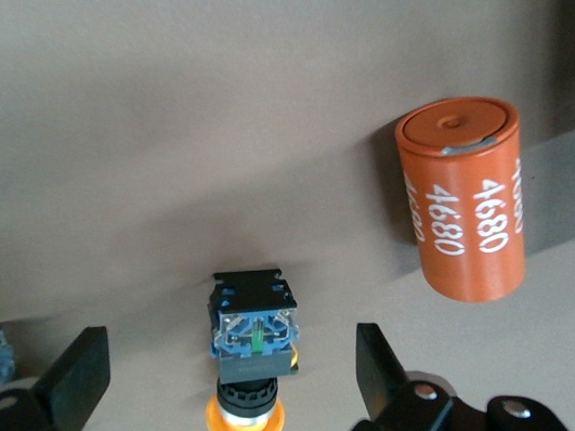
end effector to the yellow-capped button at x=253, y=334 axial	0.01 metres
